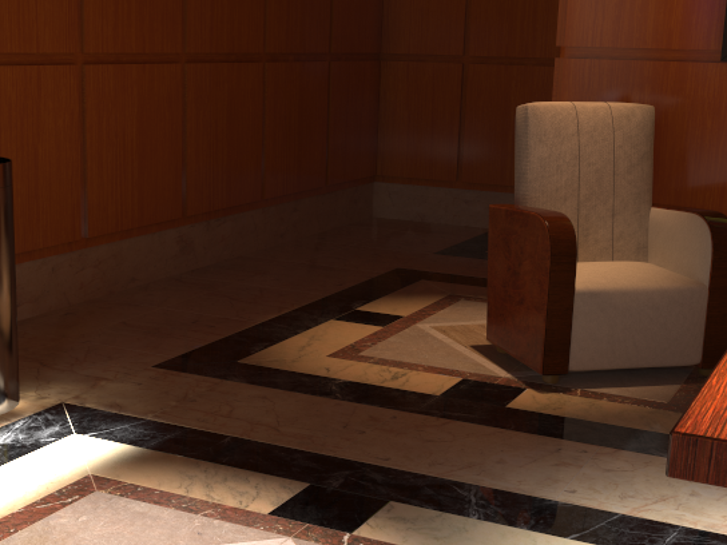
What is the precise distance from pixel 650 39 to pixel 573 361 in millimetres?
1547

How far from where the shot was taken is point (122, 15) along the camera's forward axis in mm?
5249

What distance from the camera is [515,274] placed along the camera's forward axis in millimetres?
4383

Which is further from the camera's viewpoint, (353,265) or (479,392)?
(353,265)

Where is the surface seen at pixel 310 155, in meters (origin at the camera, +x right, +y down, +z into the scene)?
(-0.32, -0.70, 7.08)

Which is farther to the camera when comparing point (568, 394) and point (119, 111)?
point (119, 111)

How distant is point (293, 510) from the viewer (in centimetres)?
301

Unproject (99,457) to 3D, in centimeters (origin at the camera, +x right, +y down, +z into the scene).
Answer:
(-75, 53, 333)

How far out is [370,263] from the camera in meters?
6.40

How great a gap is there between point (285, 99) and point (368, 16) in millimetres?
1188

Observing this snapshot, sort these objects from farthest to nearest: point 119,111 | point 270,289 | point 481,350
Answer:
point 270,289, point 119,111, point 481,350

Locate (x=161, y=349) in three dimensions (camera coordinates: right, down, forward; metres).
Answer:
(-0.78, 0.30, 4.51)

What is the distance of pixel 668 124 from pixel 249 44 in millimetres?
2341

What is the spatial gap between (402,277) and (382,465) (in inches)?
109

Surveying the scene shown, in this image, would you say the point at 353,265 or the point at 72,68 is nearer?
the point at 72,68

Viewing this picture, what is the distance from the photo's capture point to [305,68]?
689 cm

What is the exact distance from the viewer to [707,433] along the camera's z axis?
2.06 meters

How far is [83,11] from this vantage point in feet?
16.4

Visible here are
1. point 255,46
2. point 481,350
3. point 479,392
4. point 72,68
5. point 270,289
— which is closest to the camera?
point 479,392

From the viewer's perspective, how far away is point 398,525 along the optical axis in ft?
9.66

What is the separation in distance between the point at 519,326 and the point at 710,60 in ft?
4.78

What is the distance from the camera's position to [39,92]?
189 inches

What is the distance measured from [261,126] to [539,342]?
9.14 ft
